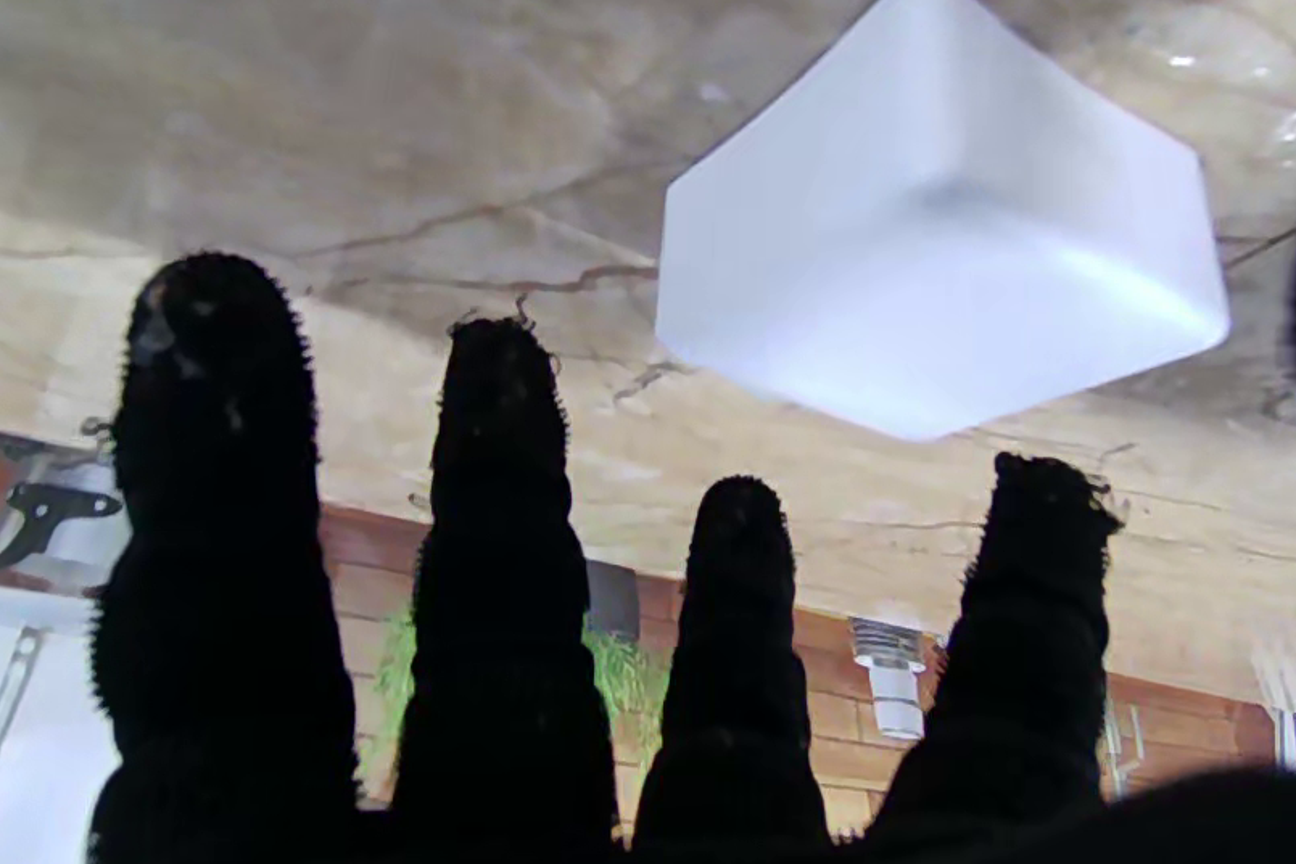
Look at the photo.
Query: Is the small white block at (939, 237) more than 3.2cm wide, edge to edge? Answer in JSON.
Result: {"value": true}
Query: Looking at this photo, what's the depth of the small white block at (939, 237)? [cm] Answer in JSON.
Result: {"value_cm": 9.9}
